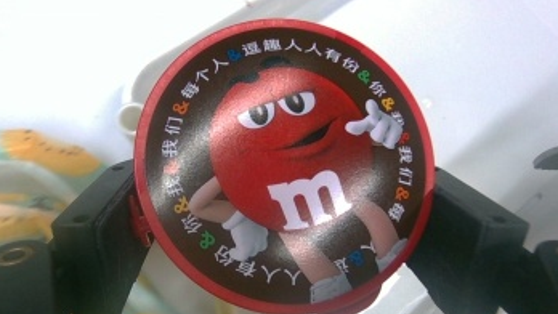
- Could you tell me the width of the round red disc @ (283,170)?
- 61 millimeters
